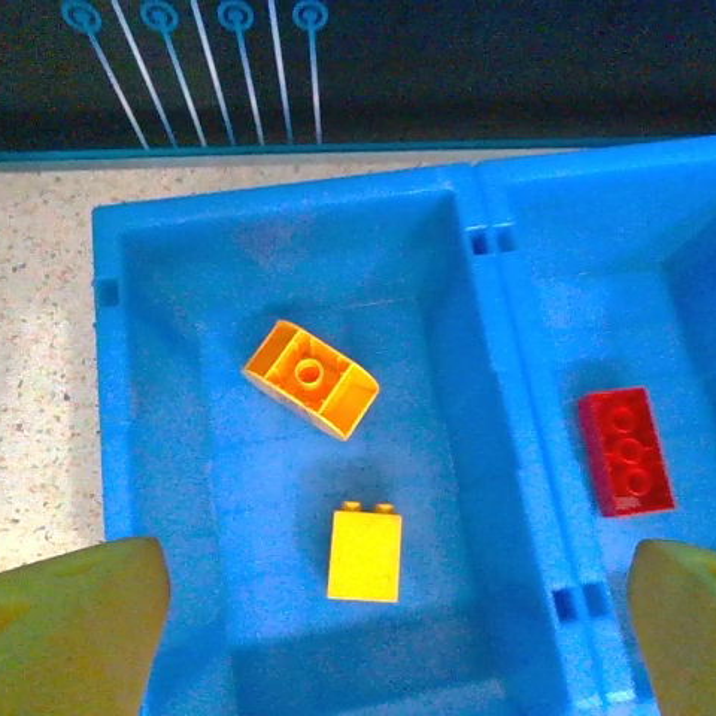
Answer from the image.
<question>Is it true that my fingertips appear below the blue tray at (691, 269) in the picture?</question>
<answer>Yes.</answer>
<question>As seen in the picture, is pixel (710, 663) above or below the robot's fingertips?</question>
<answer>In the picture, pixel (710, 663) is below the robot's fingertips.</answer>
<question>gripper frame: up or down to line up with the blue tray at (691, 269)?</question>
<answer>You'd move down.</answer>
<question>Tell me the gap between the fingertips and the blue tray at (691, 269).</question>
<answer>Distance is 288 mm.</answer>
